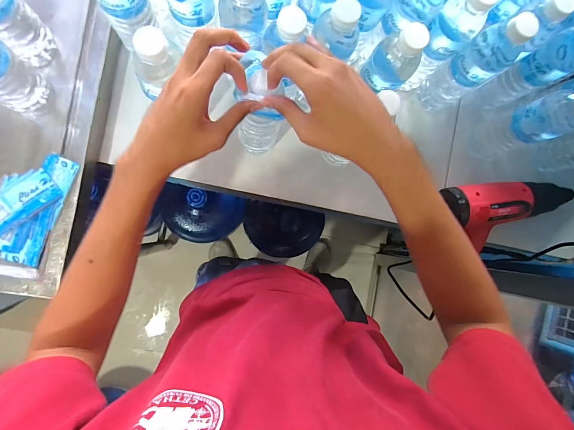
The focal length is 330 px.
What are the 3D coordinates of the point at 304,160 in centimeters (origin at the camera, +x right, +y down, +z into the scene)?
(3.1, -9.3, 56.7)

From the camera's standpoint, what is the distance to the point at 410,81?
0.596 metres

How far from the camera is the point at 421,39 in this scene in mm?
379

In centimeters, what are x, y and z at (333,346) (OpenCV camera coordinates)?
(4.8, 13.7, 33.6)

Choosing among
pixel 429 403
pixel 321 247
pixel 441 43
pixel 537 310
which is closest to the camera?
pixel 429 403

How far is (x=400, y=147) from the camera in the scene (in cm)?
30.2

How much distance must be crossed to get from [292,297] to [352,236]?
1.045m

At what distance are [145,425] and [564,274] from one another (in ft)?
2.513

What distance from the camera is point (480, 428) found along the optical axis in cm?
22.2

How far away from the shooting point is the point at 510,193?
0.536 meters

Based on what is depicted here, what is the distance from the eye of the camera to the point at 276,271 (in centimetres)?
54.4

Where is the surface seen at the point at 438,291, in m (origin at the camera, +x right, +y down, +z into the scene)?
(0.160, 0.081, 0.343)

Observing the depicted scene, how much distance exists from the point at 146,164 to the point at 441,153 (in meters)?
0.504

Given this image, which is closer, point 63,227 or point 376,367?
point 376,367

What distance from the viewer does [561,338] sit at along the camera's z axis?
4.591ft

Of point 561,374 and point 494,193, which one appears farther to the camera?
point 561,374

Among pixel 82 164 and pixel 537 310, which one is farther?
pixel 537 310

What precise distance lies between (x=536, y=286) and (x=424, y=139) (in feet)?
1.367

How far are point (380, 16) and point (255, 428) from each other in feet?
1.645

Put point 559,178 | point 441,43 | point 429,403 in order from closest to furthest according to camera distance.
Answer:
point 429,403
point 441,43
point 559,178

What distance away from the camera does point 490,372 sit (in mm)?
277

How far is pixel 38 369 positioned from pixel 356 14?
18.49 inches

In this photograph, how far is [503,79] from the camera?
54.0cm
